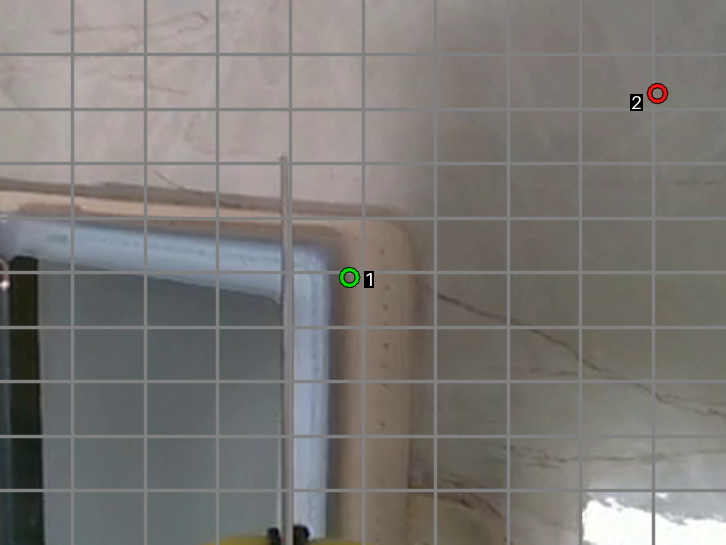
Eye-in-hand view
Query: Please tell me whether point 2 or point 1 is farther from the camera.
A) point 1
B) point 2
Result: A)
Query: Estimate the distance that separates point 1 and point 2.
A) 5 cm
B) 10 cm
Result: A)
